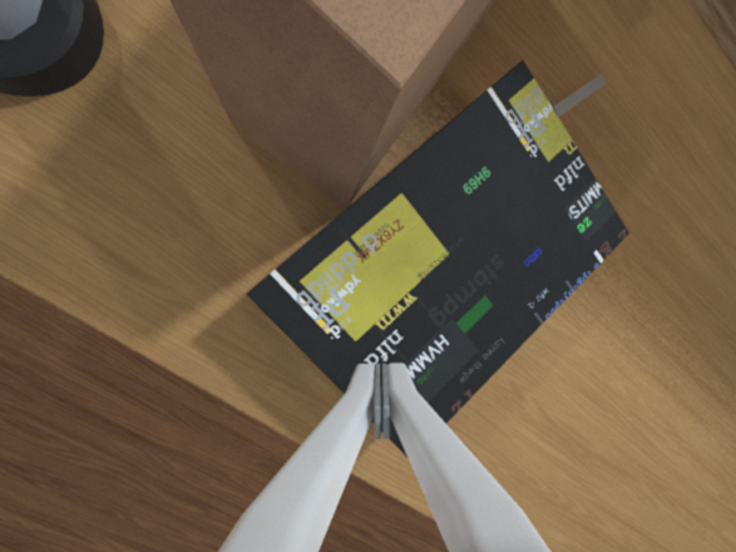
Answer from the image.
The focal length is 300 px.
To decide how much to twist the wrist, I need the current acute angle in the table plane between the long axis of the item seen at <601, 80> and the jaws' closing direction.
~34 deg.
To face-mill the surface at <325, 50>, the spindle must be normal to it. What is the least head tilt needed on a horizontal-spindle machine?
~0 deg.
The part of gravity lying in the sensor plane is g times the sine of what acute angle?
~11 deg.
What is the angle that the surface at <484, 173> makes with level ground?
~0 deg.
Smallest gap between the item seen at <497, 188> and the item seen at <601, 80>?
~2 in.
